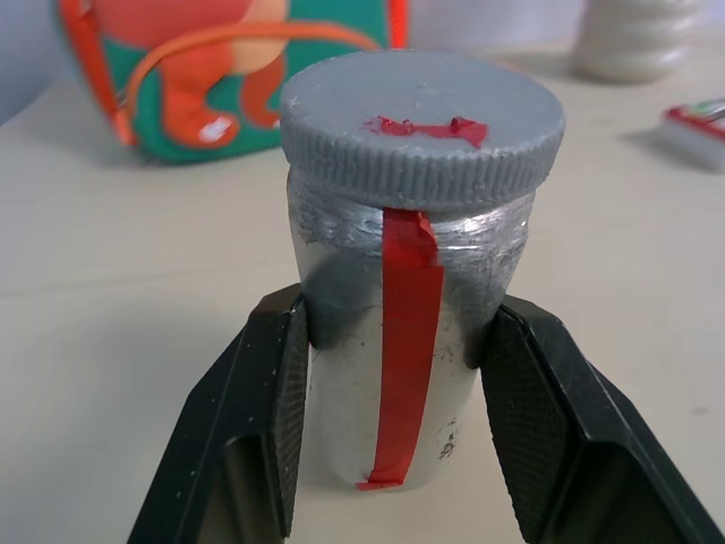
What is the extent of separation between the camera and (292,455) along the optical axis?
0.230 feet

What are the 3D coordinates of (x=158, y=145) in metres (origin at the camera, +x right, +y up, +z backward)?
(-0.143, 0.089, -0.312)

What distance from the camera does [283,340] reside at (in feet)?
0.238

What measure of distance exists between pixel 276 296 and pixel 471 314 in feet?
0.120

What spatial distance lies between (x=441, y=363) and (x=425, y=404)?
12 mm

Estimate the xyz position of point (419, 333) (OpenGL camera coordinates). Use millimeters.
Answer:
(9, -10, -74)

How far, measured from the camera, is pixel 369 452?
98 mm

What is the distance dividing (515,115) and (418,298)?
0.032 meters

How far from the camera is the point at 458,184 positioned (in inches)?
2.42

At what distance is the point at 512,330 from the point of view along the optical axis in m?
0.077

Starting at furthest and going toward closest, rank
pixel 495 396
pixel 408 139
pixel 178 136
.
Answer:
1. pixel 178 136
2. pixel 495 396
3. pixel 408 139

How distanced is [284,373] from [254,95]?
278mm

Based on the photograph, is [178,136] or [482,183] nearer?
[482,183]

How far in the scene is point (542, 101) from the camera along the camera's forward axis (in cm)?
7.4

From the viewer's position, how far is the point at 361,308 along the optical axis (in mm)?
74

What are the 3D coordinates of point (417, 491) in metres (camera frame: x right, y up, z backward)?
(0.013, -0.051, -0.104)

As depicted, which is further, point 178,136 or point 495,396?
point 178,136

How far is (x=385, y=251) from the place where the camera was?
0.067 meters

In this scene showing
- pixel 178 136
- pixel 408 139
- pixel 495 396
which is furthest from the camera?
pixel 178 136

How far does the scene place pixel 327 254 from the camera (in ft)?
0.236

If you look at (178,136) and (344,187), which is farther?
(178,136)

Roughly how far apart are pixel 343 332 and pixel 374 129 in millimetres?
35
